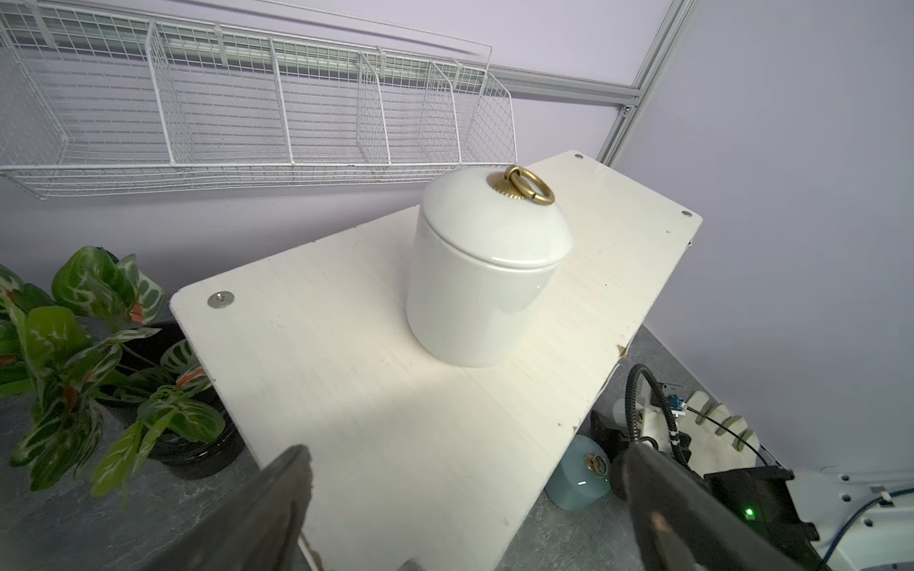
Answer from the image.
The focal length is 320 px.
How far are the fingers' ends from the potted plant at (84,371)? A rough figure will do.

12 inches

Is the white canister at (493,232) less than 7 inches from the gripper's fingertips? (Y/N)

Y

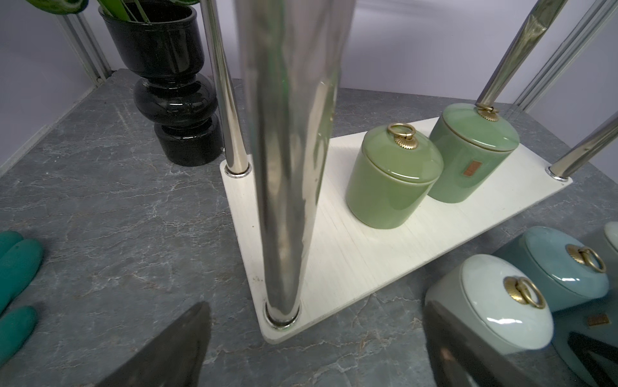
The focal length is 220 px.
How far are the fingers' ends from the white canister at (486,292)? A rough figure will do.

7 inches

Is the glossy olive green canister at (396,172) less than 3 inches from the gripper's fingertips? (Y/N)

N

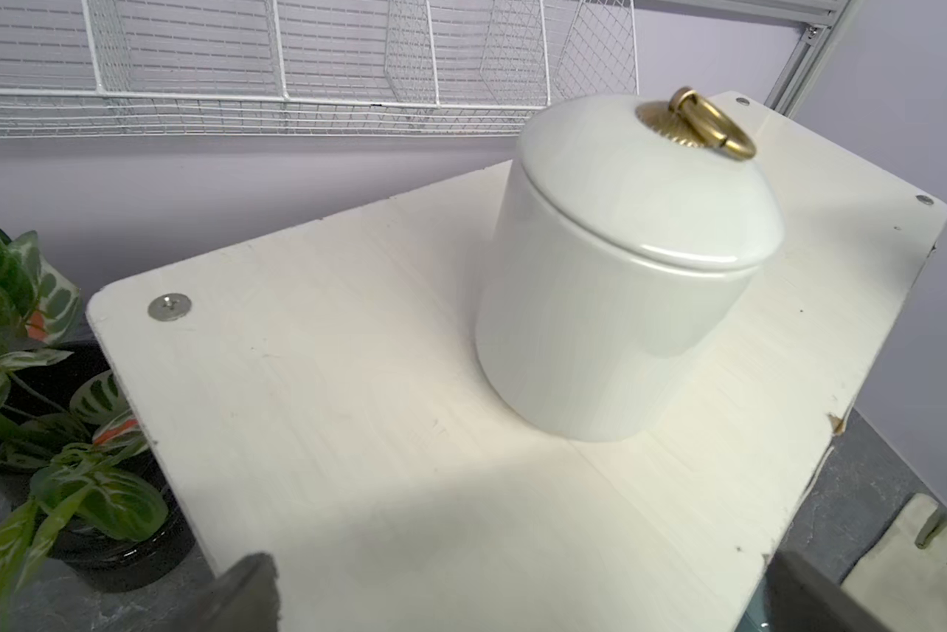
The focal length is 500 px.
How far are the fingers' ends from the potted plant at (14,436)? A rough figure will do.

14 inches

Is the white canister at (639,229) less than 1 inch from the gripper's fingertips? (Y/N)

N

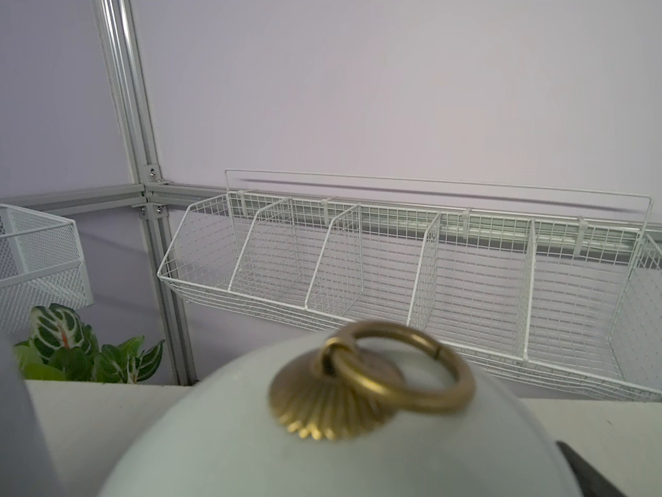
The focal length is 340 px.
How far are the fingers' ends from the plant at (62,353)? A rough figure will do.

15 inches

